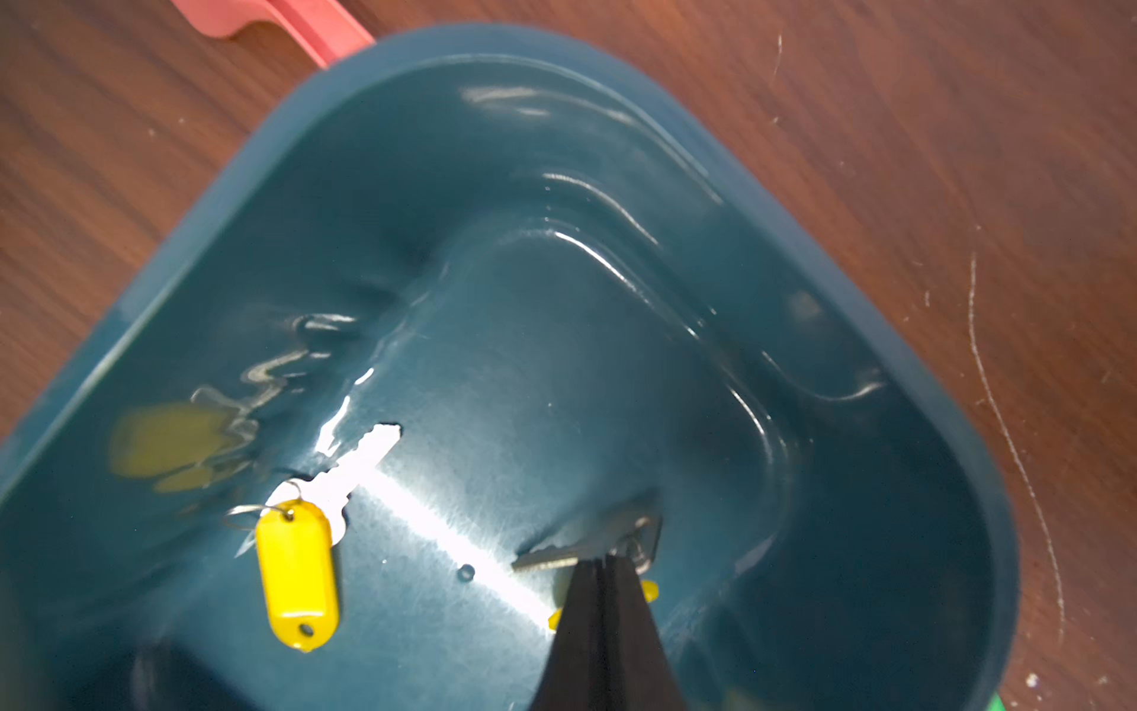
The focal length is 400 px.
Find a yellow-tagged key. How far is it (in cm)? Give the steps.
Location: (294, 534)
Edge pixels: (287, 501), (312, 649)
Span in pixels = sqrt((312 - 287)^2 + (649 - 501)^2) = 150 px
Real span ≈ 4.8 cm
Distance = focal length * real span / span in pixels = 400 * 4.8 / 150 = 12.8 cm
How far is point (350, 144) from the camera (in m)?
0.07
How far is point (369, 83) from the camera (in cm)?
6.3
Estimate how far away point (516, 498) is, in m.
0.14
